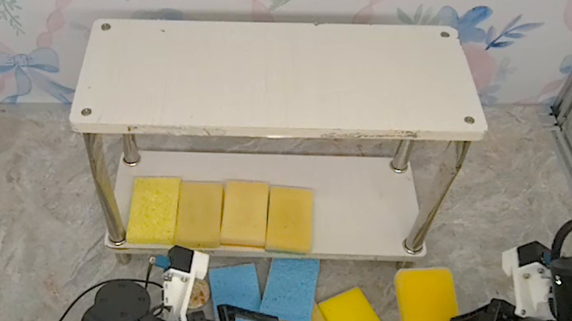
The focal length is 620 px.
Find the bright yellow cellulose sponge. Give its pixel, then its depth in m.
(154, 207), 0.986 m
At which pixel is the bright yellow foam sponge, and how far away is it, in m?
(350, 316), 0.933 m
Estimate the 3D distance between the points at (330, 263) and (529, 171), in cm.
43.8
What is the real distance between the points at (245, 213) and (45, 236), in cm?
34.7
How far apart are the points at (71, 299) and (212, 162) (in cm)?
32.0
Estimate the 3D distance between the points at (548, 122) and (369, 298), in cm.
58.9
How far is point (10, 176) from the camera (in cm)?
112.4
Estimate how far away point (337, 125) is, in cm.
73.4
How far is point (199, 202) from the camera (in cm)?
98.9
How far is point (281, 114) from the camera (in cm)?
74.5
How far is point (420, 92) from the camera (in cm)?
77.4
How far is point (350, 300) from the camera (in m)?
0.949
